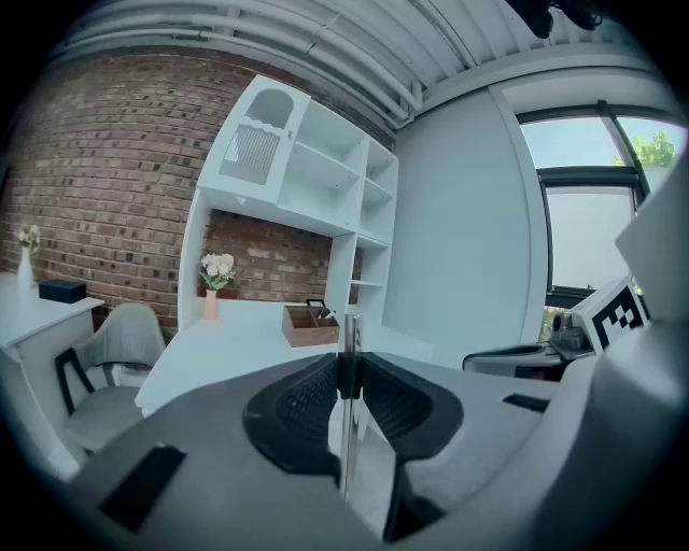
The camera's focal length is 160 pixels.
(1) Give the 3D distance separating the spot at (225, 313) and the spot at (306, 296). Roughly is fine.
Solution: Just about 0.48 m.
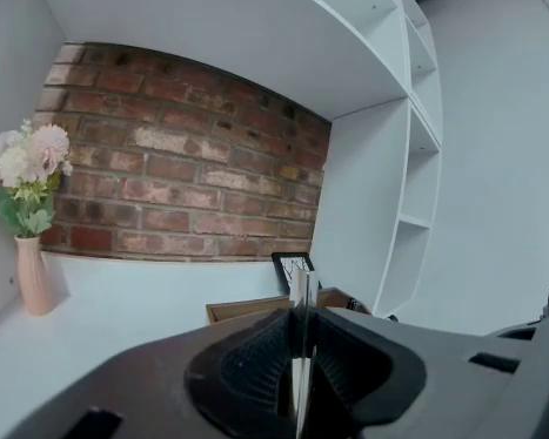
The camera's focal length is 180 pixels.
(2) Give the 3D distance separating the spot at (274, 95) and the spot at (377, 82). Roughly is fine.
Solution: Just about 0.29 m.
